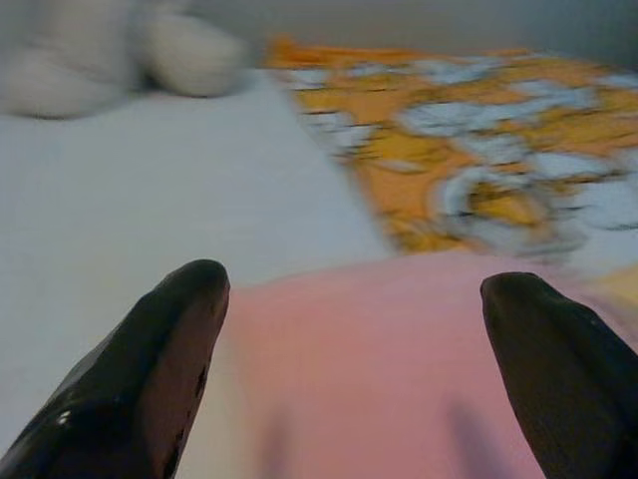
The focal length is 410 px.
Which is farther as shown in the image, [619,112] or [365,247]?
[619,112]

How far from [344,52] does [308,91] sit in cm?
25.3

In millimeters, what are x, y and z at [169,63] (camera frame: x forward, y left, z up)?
(830, 312, 361)

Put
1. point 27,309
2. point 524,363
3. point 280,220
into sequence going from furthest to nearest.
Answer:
1. point 280,220
2. point 27,309
3. point 524,363

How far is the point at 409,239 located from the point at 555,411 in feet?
1.230

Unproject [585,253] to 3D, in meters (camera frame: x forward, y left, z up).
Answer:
(0.416, -0.269, -0.014)

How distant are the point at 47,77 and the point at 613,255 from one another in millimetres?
971

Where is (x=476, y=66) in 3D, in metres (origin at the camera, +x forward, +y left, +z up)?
(0.940, -0.355, 0.401)

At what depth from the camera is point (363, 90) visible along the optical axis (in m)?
0.812

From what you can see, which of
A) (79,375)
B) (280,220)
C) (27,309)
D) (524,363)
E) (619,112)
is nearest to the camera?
(79,375)

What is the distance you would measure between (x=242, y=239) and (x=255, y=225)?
2.9cm

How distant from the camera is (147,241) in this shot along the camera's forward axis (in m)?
0.457

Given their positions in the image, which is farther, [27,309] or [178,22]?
[178,22]

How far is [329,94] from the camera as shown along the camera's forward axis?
2.634ft

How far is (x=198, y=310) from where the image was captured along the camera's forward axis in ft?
0.273

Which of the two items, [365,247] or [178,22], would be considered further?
[178,22]

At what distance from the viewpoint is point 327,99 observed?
78.7 centimetres

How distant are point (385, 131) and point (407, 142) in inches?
2.07

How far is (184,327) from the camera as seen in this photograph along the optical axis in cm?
7.5

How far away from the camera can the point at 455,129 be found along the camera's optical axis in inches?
26.42

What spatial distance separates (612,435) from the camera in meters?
0.061

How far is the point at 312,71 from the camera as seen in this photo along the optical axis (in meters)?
0.896

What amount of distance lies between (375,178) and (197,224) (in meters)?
0.237
